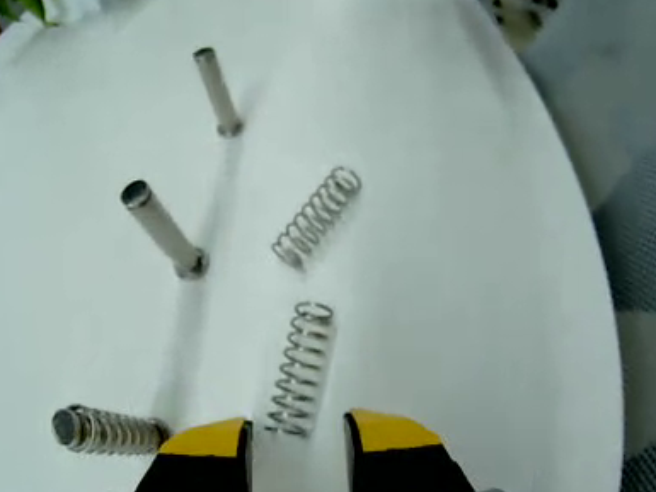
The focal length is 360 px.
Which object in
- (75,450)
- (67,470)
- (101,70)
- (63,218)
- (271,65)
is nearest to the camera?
(75,450)

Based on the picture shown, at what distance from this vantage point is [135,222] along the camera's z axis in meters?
0.178

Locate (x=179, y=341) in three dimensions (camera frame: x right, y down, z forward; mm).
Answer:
(-64, 42, 144)

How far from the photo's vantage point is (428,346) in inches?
5.43

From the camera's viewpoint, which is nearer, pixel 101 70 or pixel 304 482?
pixel 304 482

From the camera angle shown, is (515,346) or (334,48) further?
(334,48)

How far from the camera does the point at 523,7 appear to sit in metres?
1.800

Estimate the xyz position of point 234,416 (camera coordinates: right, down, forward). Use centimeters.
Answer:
(-3.6, 6.7, 12.8)

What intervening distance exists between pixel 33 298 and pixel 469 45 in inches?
14.25

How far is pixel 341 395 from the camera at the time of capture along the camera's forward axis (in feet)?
0.428

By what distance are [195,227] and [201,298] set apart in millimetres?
40

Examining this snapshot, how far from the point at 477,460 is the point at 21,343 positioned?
0.234 m

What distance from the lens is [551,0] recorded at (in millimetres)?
1690

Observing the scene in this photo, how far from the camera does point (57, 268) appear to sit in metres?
0.167

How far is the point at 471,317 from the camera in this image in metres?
0.142

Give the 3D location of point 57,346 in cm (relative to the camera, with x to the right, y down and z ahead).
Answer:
(-13.9, 5.3, 14.3)

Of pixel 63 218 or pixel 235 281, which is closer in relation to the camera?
pixel 235 281

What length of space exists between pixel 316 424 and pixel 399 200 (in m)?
0.109

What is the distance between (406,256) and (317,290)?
4.2 cm

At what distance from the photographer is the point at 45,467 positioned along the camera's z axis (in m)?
0.110

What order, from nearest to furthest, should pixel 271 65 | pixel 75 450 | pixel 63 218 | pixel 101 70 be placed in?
pixel 75 450 → pixel 63 218 → pixel 271 65 → pixel 101 70

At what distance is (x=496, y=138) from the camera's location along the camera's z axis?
0.193 metres

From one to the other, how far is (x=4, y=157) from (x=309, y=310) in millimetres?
330
